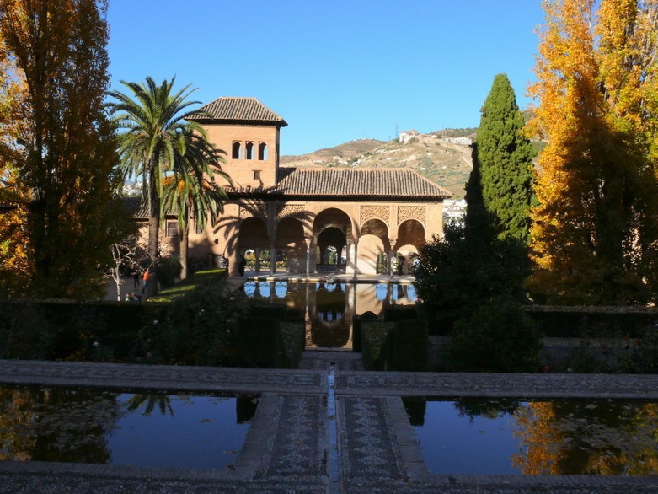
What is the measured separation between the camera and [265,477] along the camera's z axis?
16.1 feet

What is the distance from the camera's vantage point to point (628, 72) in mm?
14980

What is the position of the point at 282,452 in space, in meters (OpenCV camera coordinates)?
(-0.40, 1.78, 5.47)

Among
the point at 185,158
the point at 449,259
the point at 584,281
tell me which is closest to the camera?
the point at 449,259

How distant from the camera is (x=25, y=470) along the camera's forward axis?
4.89 meters

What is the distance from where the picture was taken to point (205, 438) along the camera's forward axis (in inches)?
231

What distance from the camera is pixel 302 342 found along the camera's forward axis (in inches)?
490

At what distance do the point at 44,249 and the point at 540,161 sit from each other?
1110 centimetres

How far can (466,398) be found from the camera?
288 inches

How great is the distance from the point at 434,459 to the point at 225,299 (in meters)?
4.80

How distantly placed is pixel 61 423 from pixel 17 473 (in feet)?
4.03

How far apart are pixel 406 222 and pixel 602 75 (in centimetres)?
2188

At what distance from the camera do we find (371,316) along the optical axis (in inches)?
596

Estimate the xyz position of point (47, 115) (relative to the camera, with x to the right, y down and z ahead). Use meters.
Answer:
(-5.55, -2.59, 12.42)

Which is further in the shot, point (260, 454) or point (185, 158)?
point (185, 158)

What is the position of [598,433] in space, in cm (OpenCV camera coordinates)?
(260, 180, 609)

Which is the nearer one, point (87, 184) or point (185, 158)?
point (87, 184)

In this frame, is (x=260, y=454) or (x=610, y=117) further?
(x=610, y=117)

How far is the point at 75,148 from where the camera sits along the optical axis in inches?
493

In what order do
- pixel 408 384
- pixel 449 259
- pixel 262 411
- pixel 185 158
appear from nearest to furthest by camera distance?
1. pixel 262 411
2. pixel 408 384
3. pixel 449 259
4. pixel 185 158

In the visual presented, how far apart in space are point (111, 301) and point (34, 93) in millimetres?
4457

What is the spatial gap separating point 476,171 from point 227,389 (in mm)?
20142

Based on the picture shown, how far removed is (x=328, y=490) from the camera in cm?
471
